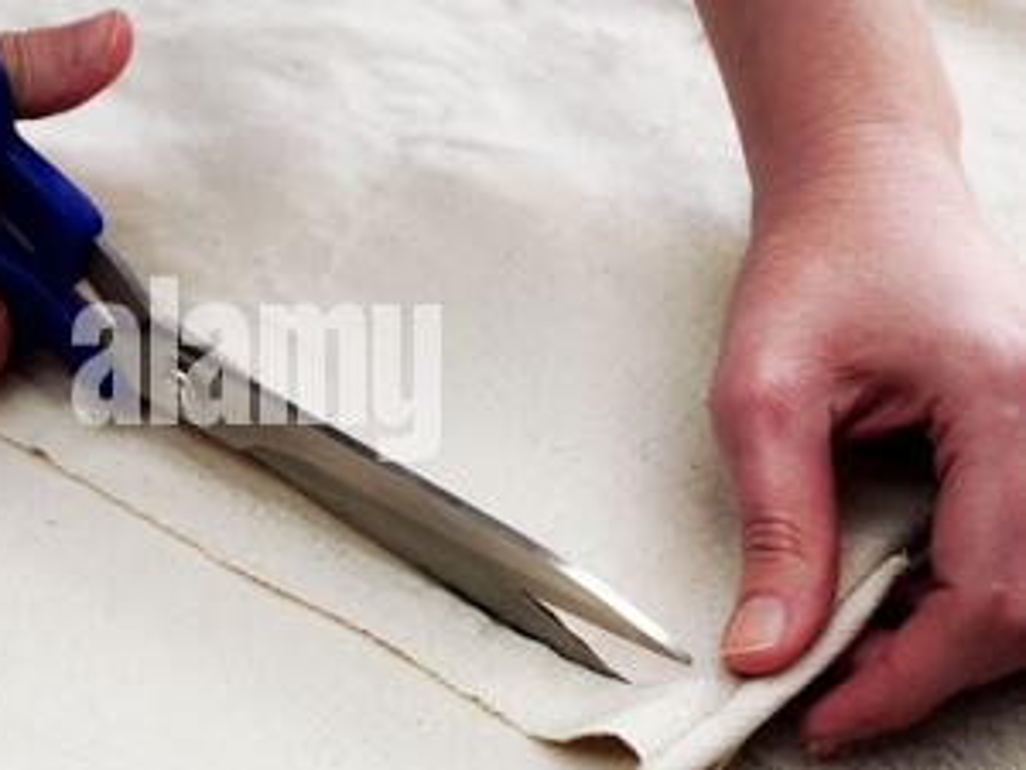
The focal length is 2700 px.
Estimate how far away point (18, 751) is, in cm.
54.2
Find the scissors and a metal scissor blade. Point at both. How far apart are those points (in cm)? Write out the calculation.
Scissors: pixel (76, 268), depth ≈ 58.6 cm
Metal scissor blade: pixel (391, 501), depth ≈ 54.9 cm
Offset across the image ≈ 8.3 cm
Depth offset = 58.6 - 54.9 = 3.7 cm
Total distance = sqrt(offset across the image^2 + depth offset^2) = sqrt(8.3^2 + 3.7^2) = 9.1 cm
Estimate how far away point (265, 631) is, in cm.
55.8
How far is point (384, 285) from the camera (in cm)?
61.0
